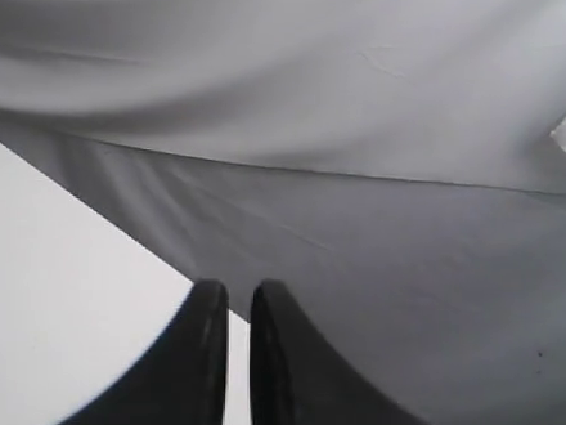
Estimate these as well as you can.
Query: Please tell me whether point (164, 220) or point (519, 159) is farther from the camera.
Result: point (164, 220)
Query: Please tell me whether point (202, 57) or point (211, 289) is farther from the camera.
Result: point (202, 57)
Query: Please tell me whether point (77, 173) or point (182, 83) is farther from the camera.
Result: point (77, 173)
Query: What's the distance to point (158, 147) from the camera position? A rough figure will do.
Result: 4 feet
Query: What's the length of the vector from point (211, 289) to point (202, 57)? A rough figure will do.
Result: 4 feet
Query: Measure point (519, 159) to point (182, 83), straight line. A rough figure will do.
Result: 2 feet
